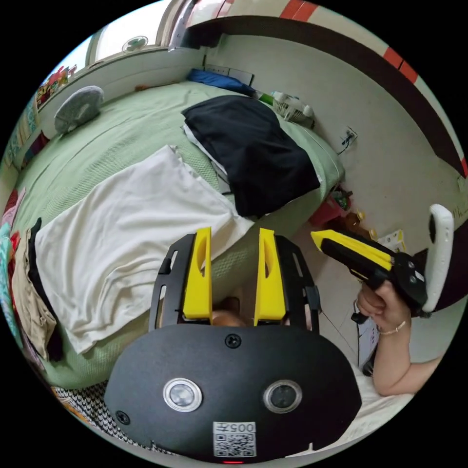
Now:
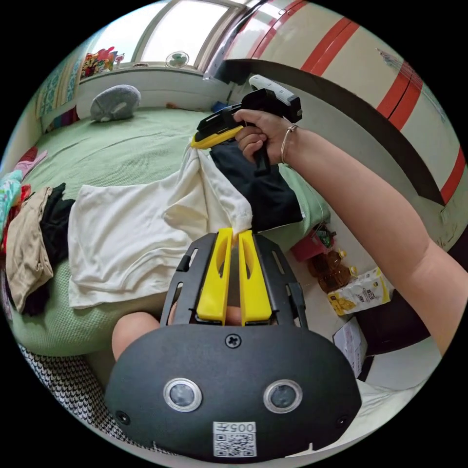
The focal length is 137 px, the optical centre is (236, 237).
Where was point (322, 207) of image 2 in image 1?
[336, 164]
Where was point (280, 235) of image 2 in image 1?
[294, 208]
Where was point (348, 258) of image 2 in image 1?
[367, 219]
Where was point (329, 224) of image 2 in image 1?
[344, 182]
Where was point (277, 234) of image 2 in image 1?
[291, 208]
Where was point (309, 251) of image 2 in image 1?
[325, 215]
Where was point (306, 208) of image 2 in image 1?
[321, 169]
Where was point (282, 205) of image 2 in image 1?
[293, 171]
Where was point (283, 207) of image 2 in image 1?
[296, 173]
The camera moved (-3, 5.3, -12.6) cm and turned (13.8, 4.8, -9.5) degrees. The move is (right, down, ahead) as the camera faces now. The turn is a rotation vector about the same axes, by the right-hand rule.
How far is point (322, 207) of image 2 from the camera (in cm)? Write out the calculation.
Same point in image 1: (336, 164)
Lens distortion: too large to triangulate
Estimated depth ~ 91.9 cm
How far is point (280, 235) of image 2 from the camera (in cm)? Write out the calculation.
Same point in image 1: (294, 208)
Lens distortion: small
With the camera's turn undone = (294, 208) rotated by (-13.8, -4.8, 9.5) degrees = (281, 250)
Parallax in y = 250 - 235 = 15 px
Pixels from centre = 250 - 237 = 13 px
Depth = (focal length * move down - pixels from centre * move ahead) / parallax = (137 * 5.3 - 13 * (-12.6)) / 15 = (726.1 - (-163.8)) / 15 = 889.9 / 15 = 59.3 cm
